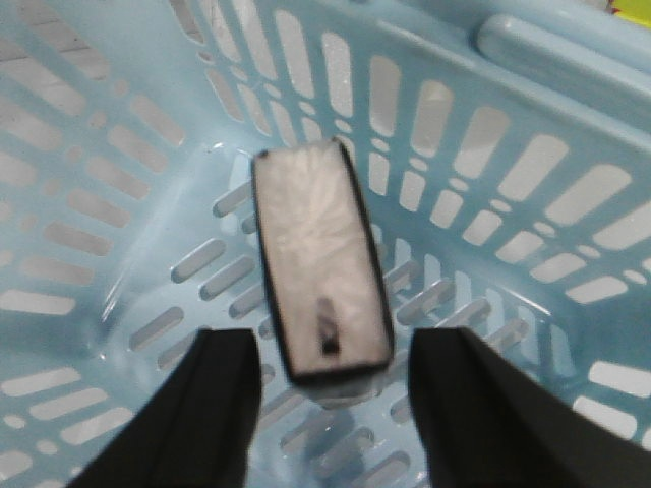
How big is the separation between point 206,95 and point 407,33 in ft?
0.53

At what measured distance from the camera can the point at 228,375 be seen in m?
0.09

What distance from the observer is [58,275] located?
0.879 feet

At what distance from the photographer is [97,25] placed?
210 millimetres

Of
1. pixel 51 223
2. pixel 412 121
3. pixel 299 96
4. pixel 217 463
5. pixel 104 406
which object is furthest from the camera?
pixel 104 406

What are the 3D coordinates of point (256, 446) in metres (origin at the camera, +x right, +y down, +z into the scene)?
(-0.037, 0.121, 0.284)

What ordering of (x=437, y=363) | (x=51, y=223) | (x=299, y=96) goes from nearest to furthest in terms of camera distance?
(x=437, y=363)
(x=299, y=96)
(x=51, y=223)

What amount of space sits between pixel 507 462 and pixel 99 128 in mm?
232

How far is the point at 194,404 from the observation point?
3.42 inches

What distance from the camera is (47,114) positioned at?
216 mm

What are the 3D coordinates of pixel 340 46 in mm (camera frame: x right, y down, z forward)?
(6, -62, 168)

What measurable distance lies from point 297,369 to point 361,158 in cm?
16.3

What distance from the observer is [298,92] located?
0.22m

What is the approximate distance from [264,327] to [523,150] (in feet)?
0.61

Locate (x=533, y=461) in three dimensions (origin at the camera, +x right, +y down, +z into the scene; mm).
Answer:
(31, 34, 75)

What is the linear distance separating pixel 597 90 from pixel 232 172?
0.23 m

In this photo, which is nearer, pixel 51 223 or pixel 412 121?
pixel 412 121

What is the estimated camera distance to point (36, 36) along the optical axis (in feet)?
0.64

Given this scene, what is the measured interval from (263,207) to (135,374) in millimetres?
230

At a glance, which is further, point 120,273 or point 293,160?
point 120,273

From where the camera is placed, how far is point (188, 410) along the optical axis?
0.280ft

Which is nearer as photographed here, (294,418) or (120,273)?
(294,418)

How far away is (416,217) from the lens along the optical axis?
0.906 ft
